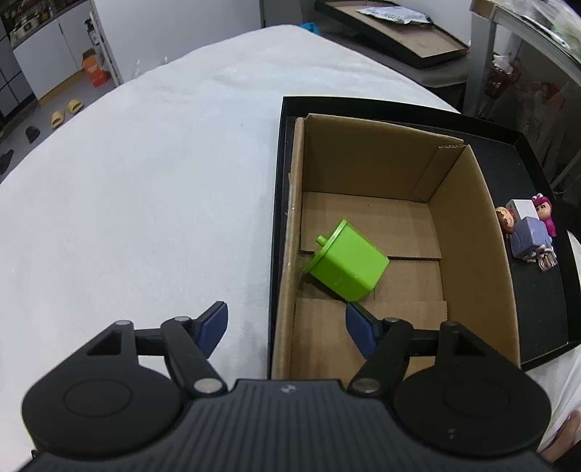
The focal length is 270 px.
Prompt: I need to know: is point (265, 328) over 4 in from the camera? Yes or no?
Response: yes

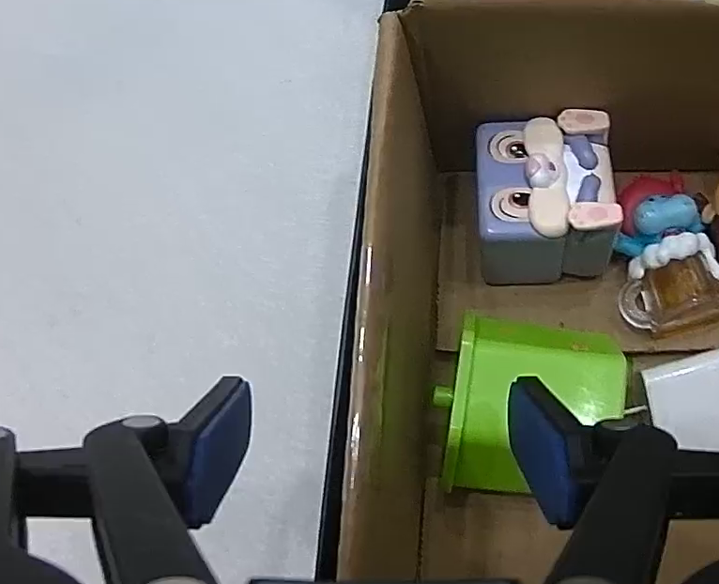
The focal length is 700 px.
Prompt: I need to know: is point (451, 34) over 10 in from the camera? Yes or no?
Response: no

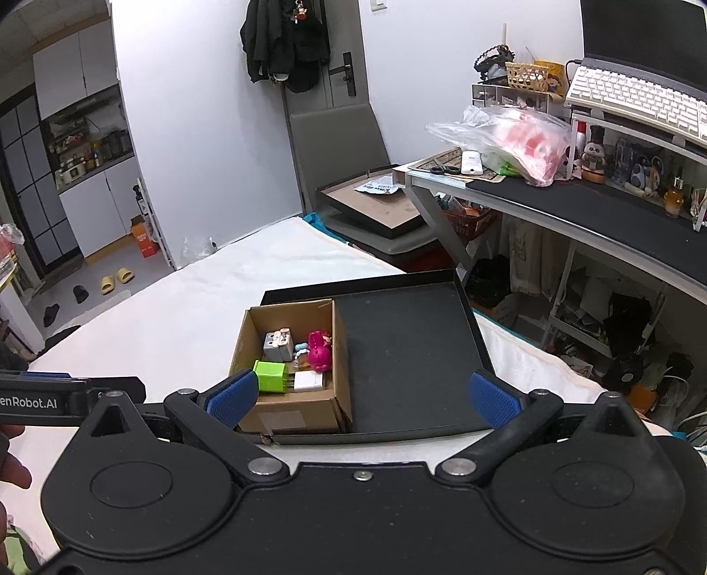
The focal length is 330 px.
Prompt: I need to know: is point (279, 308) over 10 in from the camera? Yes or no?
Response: yes

